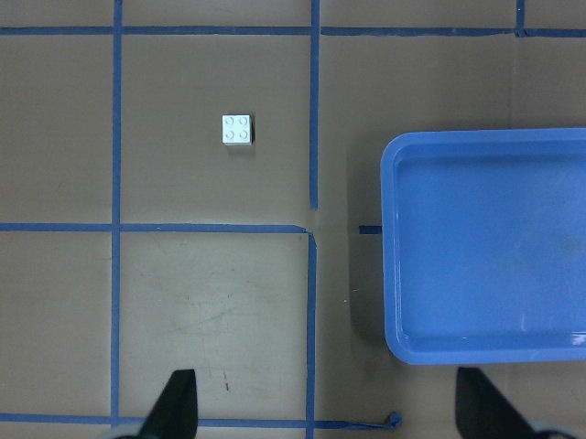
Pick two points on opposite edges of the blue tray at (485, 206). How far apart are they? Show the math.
Actual size ≈ 26.2 cm
Edge pixels: (482, 130), (489, 361)
Size in pixels = √((489 − 482)² + (361 − 130)²) = 231 px
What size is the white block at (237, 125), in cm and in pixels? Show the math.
Actual size ≈ 3.5 cm
Edge pixels: (237, 115), (237, 144)
Size in pixels = 144 − 115 = 29 px
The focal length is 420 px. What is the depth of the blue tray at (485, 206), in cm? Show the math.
Distance = focal length × actual size ÷ size in pixels = 420 × 26.2 ÷ 231 = 47.6 cm
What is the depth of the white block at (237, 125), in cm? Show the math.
Distance = focal length × actual size ÷ size in pixels = 420 × 3.5 ÷ 29 = 50.7 cm
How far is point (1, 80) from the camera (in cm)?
52.2
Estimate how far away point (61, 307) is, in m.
0.524
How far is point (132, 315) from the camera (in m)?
0.523
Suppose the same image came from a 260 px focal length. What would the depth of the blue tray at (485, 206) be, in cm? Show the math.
Distance = focal length × actual size ÷ size in pixels = 260 × 26.2 ÷ 231 = 29.5 cm
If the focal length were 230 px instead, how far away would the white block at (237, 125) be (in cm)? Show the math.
Distance = focal length × actual size ÷ size in pixels = 230 × 3.5 ÷ 29 = 27.8 cm
